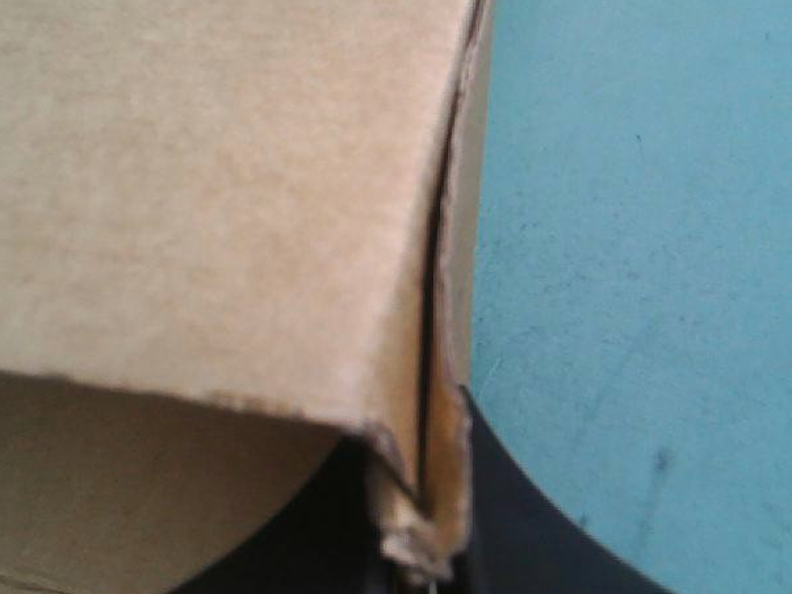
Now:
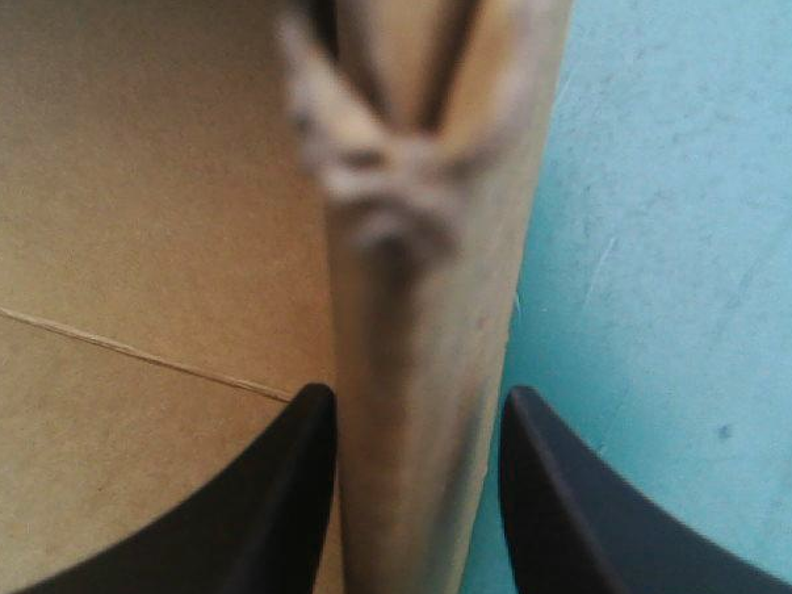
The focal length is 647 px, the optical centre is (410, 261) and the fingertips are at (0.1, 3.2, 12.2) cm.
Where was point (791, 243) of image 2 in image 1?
[631, 372]
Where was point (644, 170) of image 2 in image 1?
[523, 309]
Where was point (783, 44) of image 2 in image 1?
[623, 230]
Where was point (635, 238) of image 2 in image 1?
[515, 360]
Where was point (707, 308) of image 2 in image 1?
[569, 417]
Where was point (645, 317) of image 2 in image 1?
[522, 422]
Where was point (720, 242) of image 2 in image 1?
[579, 367]
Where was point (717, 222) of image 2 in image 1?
[577, 352]
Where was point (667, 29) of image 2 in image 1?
[541, 213]
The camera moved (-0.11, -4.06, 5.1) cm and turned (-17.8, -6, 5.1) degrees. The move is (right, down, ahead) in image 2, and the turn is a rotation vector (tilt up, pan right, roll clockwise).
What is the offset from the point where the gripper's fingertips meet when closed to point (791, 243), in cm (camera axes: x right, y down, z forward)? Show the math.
Match in image 1: (631, 372)
Lens distortion: small
Without the rotation = (631, 372) rotated by (17.8, 6, -5.1) degrees = (710, 146)
Shift in y = 146 - 243 = -97 px
Pixels from centre = 146 - 261 = -115 px
Depth = (focal length * move down - pixels from centre * move ahead) / shift = (647 * (-4.06) - (-115) * 5.1) / (-97) = (-2626.82 - (-586.5)) / (-97) = -2040.32 / (-97) = 21.0 cm
Right of the camera ~ 12.2 cm
Down from the camera ~ -0.6 cm
From the fingertips = (right, down, depth) - fingertips = (12.2, -0.6, 21.0) - (0.1, 3.2, 12.2) = (12.1, -3.8, 8.8) cm
Between the fingers? no
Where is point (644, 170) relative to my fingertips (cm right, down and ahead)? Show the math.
Match in image 1: (523, 309)
Lens distortion: small
Without the rotation = (523, 309) rotated by (17.8, 6, -5.1) degrees = (594, 90)
Shift in y = 90 - 170 = -80 px
Pixels from centre = 90 - 261 = -171 px
Depth = (focal length * move down - pixels from centre * move ahead) / shift = (647 * (-4.06) - (-171) * 5.1) / (-80) = (-2626.82 - (-872.1)) / (-80) = -1754.72 / (-80) = 21.9 cm
Right of the camera = (x - centre x) * depth / focal length = (644 - 410) * 21.9 / 647 = 7.9 cm
Down from the camera = (y - centre y) * depth / focal length = (170 - 261) * 21.9 / 647 = -3.1 cm
From the fingertips = (right, down, depth) - fingertips = (7.9, -3.1, 21.9) - (0.1, 3.2, 12.2) = (7.8, -6.3, 9.7) cm
Between the fingers? no
